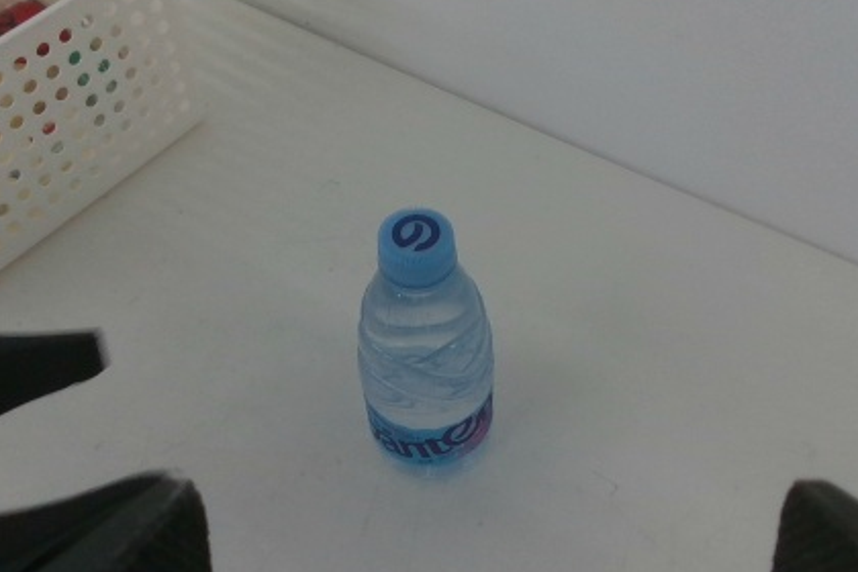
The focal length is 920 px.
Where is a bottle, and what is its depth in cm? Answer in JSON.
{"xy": [425, 327], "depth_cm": 39.8}
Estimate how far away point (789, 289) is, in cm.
57.4
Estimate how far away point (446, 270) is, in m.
0.383
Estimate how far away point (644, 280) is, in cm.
57.9
